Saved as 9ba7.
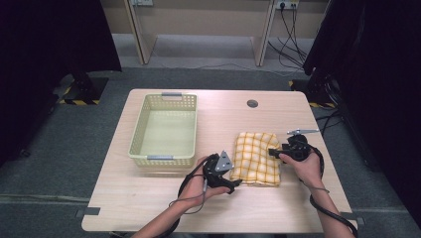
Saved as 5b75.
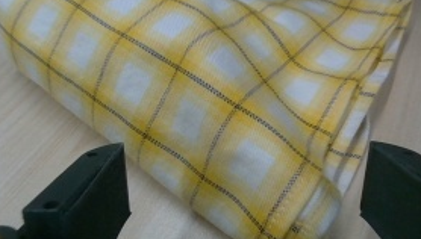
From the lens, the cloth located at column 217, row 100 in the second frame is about 5 inches away.
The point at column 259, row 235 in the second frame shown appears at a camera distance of 4 inches.
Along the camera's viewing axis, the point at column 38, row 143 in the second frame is 7 inches out.
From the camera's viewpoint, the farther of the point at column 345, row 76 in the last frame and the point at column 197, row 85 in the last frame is the point at column 345, row 76 in the last frame.
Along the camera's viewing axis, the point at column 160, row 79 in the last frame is 5 inches out.
